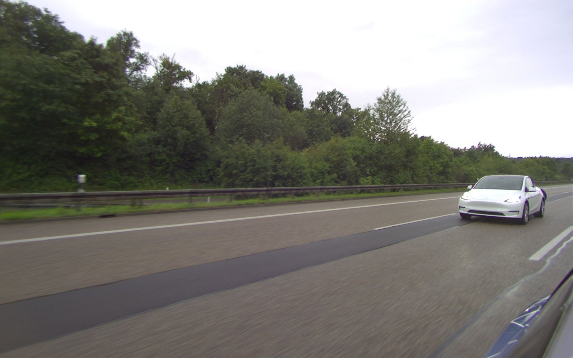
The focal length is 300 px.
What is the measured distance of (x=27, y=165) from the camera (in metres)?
22.9

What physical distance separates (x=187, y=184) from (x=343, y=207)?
22.6 metres

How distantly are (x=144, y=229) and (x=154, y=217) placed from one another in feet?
7.05

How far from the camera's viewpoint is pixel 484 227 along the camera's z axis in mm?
8754

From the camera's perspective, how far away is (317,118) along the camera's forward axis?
49.8 metres

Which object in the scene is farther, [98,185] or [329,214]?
[98,185]

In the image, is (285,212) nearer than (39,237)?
No

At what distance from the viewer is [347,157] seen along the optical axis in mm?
25556

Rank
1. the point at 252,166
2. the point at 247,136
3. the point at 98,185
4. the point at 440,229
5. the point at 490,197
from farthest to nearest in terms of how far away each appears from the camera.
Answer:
1. the point at 247,136
2. the point at 98,185
3. the point at 252,166
4. the point at 490,197
5. the point at 440,229

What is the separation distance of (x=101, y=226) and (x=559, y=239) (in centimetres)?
1171

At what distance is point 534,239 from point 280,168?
14778mm

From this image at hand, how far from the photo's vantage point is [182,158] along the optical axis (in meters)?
33.1

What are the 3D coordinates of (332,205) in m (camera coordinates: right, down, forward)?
(2.44, 1.42, 14.60)

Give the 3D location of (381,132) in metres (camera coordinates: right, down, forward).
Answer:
(10.29, -4.30, 30.84)

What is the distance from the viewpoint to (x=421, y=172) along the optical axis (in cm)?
3332

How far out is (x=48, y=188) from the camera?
23581 mm

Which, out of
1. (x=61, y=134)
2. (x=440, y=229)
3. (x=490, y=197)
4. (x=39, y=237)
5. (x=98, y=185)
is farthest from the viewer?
(x=98, y=185)

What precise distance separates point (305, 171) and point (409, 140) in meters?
18.0

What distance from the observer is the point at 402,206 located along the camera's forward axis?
47.2 ft

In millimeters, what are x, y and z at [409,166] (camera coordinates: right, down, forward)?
(13800, -979, 32290)

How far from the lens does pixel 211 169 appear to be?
3472 cm

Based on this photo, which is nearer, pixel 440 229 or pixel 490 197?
pixel 440 229

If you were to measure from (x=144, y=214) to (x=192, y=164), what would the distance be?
2357 centimetres
